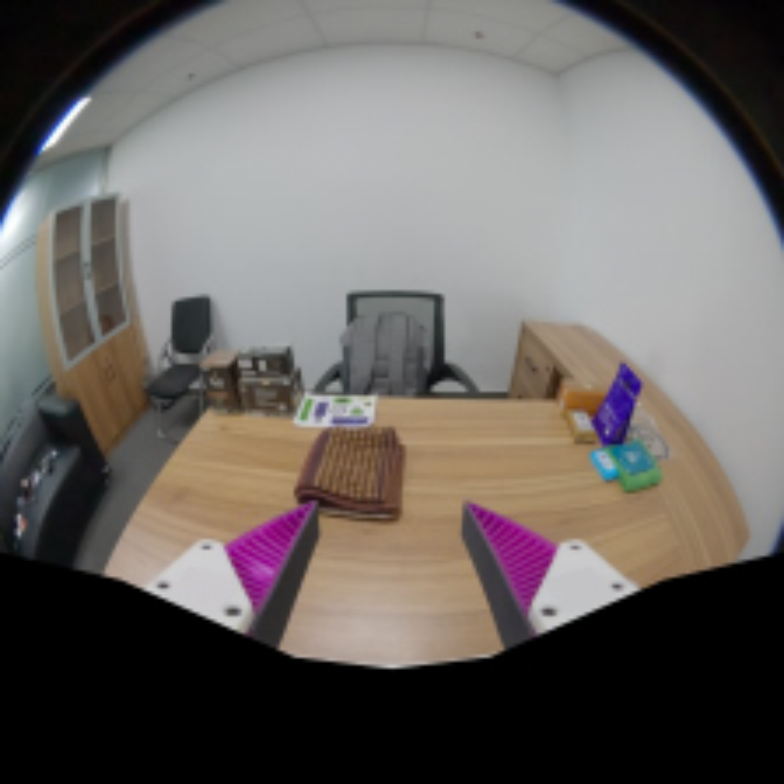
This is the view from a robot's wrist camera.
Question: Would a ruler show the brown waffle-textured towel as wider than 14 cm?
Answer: Yes.

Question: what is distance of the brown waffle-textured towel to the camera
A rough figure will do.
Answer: ~53 cm.

